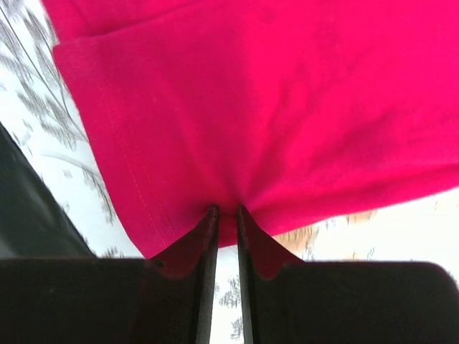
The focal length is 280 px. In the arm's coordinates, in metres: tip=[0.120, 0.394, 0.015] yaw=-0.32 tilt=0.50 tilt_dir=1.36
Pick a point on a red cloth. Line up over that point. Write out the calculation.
Red cloth: pixel (303, 111)
Where the gripper would land: (227, 211)
Error right in the image ≈ 0.035 m
Error up in the image ≈ 0.053 m
Image right, in the arm's axes = (cos(yaw), sin(yaw)) = (cos(-0.32), sin(-0.32)) = (0.949, -0.315)
Image up, in the arm's axes = (-sin(yaw), cos(yaw)) = (0.315, 0.949)
Move = error right × image right + error up × image up = 0.035 × (0.949, -0.315) + 0.053 × (0.315, 0.949) = (0.050, 0.039) m
Goal = tip + move = (0.120, 0.394) + (0.050, 0.039) = (0.170, 0.433) m
Distance to move = √(0.050² + 0.039²) = 0.063 m
Lined up to begin with (within 0.02 m)? 0.063 ≥ 0.02, so no
